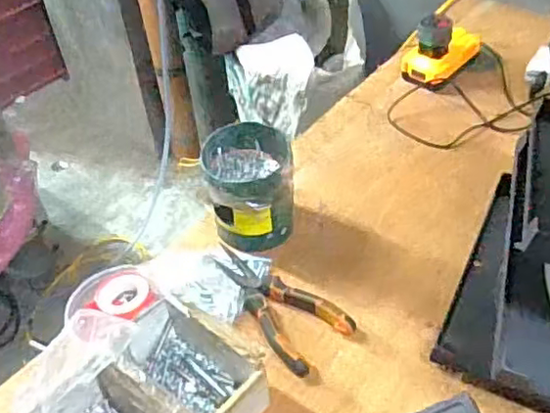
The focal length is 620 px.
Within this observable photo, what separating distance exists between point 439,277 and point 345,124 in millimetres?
319

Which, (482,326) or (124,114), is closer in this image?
(482,326)

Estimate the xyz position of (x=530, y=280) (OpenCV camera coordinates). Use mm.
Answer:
(243, 70, 608)

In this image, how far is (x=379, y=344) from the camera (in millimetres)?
699

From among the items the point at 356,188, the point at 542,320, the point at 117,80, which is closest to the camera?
the point at 542,320

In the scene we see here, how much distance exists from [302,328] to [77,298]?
0.260 metres

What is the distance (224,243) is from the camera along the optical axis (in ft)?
2.637

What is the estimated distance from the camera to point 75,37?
2.036 metres

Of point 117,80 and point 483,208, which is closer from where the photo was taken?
point 483,208

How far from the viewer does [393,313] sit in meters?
0.727

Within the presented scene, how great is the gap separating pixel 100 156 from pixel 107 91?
227 millimetres

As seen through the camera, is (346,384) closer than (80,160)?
Yes

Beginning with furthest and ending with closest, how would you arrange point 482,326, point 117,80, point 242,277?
point 117,80 → point 242,277 → point 482,326

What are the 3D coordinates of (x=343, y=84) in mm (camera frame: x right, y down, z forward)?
(130, -231, 1179)

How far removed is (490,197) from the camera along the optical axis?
83.9 cm

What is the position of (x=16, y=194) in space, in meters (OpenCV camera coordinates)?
(-0.649, -0.031, 1.542)

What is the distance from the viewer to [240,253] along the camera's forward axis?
0.791 metres

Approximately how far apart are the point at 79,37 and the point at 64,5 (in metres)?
0.120

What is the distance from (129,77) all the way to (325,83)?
1.005 m

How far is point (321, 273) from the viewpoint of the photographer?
30.52 inches

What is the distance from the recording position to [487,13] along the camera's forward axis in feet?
3.973

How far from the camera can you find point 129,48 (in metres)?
1.906

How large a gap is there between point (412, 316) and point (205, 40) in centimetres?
88.2
